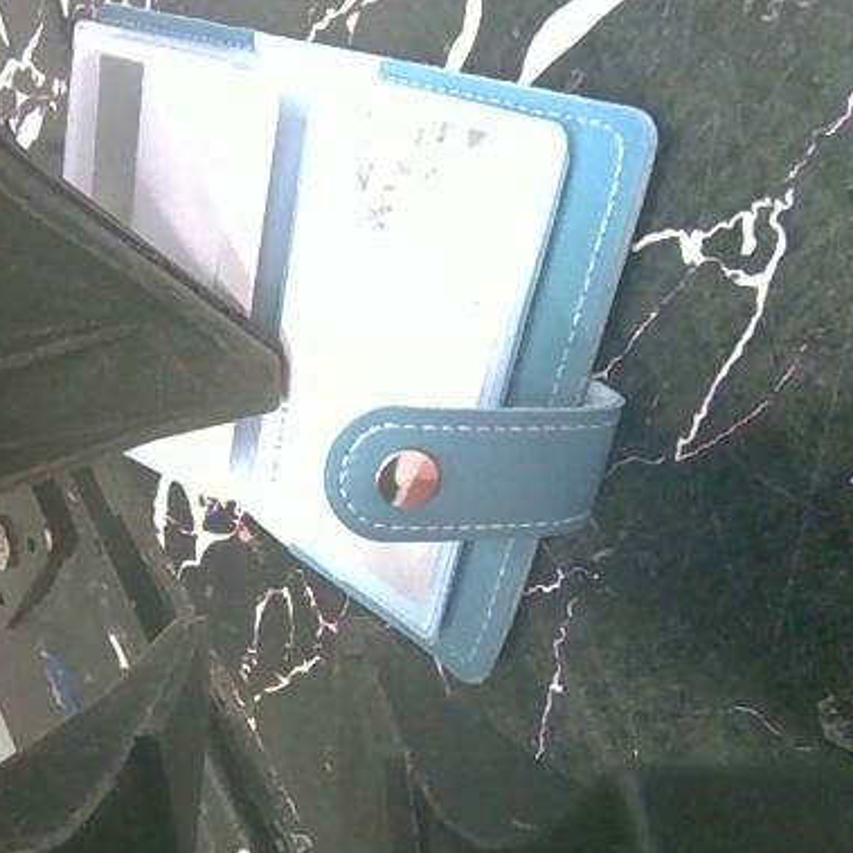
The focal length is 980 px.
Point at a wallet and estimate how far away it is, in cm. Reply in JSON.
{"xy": [390, 196], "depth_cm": 17.0}
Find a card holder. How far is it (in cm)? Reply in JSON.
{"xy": [516, 453], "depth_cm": 14.6}
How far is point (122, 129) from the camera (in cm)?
22.2
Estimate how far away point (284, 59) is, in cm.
18.5
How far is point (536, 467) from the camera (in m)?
0.15
